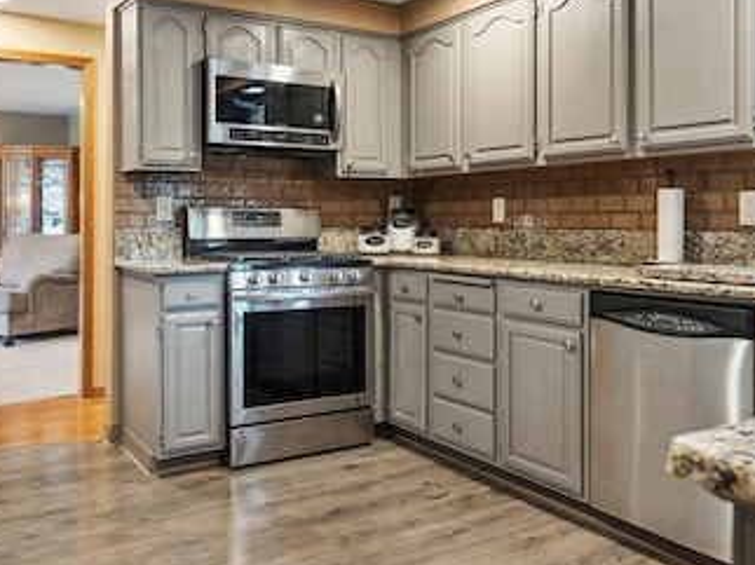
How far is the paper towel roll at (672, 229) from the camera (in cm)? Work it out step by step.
Opposite edges: (670, 185), (670, 263)
Real span ≈ 31.2 cm
Span in pixels = 263 − 185 = 78 px
Focal length ≈ 840 px
Distance from the camera = focal length × real span ÷ span in pixels = 840 × 31.2 ÷ 78 = 336.0 cm
